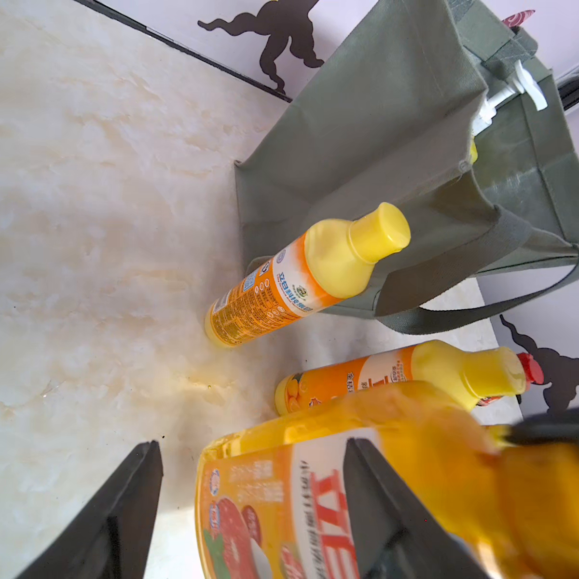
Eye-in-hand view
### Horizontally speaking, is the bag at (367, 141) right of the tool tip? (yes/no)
Yes.

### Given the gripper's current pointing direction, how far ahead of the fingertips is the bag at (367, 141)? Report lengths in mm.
Roughly 277 millimetres ahead of the tips.

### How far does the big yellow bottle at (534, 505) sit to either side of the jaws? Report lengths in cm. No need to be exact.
It's 8 centimetres right.

